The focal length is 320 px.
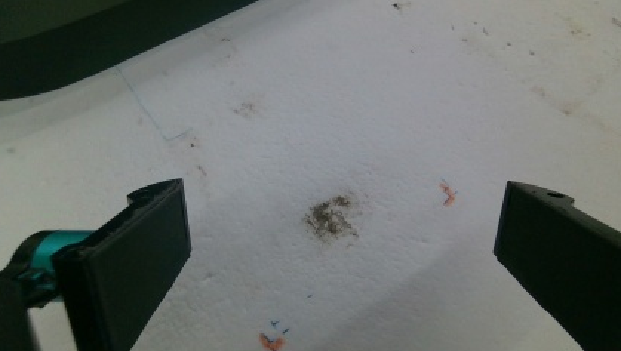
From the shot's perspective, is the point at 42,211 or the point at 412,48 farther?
the point at 412,48

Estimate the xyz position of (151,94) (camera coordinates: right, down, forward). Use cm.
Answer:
(-8.6, -4.4, 17.2)

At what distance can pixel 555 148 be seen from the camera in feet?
0.54

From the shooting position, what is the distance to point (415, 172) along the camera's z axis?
155mm

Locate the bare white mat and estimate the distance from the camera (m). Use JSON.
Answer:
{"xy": [344, 131], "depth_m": 0.165}

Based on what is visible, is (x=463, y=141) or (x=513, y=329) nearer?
(x=513, y=329)

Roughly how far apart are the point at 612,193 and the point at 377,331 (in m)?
0.13

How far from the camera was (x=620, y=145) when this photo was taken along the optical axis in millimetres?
166

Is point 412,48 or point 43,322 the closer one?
point 43,322

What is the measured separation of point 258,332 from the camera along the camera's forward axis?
0.12m

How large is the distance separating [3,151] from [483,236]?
0.745 ft

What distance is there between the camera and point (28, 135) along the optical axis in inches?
6.20

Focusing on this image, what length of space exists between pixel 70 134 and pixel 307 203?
4.87 inches

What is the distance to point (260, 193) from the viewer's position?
0.15 metres

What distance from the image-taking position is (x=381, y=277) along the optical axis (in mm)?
132

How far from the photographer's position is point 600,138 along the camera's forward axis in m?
0.17

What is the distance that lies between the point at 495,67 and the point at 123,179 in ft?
0.69

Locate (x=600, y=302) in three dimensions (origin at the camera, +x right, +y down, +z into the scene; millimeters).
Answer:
(58, 25, 64)
